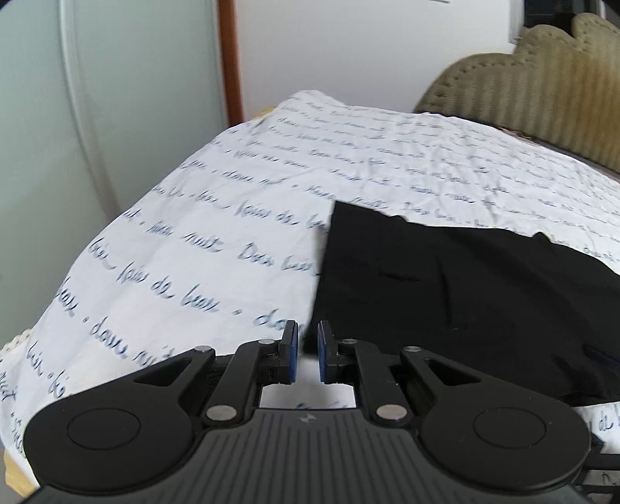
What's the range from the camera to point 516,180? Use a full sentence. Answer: The image puts point 516,180 at a depth of 43.4 centimetres.
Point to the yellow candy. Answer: I don't see any yellow candy in this image.
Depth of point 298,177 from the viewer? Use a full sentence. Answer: The range from the camera to point 298,177 is 38.9 centimetres.
